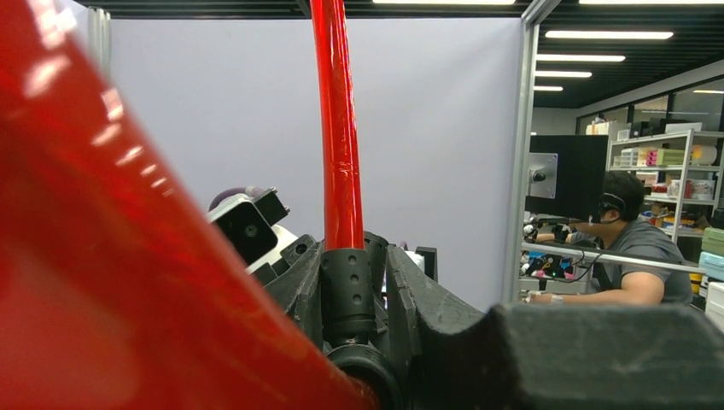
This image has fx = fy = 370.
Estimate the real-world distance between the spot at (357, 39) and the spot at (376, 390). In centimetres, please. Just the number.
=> 86.0
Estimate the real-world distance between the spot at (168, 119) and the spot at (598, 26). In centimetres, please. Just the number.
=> 408.8
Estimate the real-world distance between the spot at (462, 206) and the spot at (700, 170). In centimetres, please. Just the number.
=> 481.6
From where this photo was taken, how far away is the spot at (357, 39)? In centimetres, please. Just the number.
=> 83.9
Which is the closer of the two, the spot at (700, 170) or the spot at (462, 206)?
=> spot at (462, 206)
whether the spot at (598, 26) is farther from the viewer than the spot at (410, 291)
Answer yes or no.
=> Yes.
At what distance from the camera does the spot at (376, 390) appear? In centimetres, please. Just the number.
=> 9.1
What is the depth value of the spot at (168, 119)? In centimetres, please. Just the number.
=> 90.9
